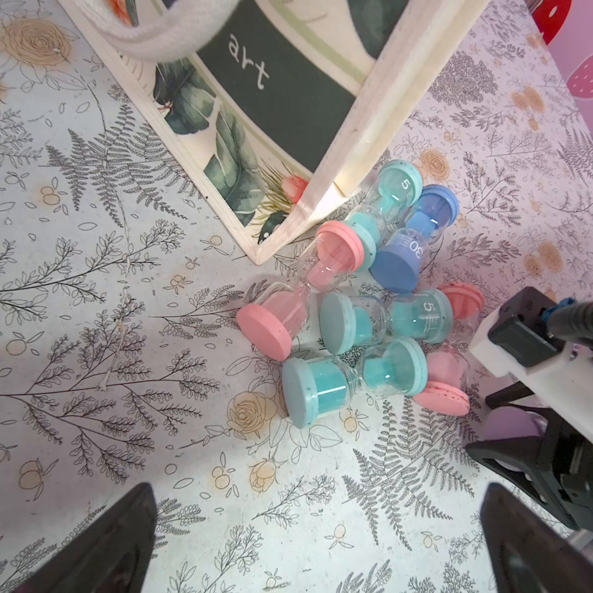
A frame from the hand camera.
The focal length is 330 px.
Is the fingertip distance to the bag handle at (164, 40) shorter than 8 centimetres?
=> no
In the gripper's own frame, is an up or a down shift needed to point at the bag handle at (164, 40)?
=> up
